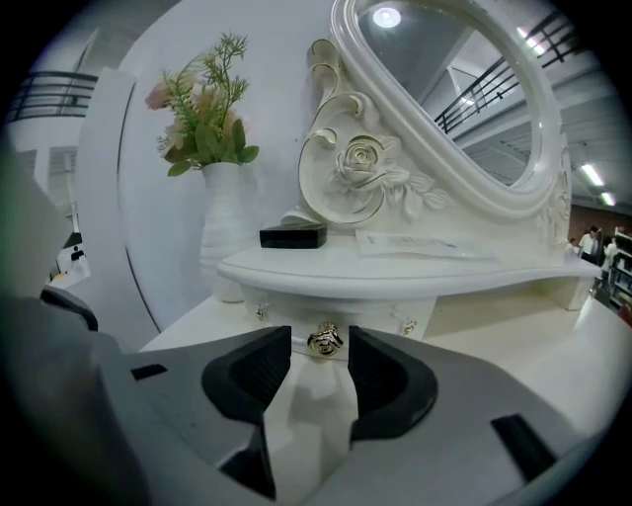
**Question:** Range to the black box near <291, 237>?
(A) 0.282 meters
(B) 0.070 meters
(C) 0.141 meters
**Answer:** (C)

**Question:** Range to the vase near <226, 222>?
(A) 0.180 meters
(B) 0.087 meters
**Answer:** (A)

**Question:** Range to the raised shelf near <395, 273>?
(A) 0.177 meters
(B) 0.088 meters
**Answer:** (B)

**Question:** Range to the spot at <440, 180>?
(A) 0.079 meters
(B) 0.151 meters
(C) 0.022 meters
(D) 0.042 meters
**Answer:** (B)

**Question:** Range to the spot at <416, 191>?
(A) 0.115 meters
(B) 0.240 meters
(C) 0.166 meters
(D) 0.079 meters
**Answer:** (C)

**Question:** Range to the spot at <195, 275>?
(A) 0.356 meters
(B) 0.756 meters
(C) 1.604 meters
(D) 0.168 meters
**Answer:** (A)

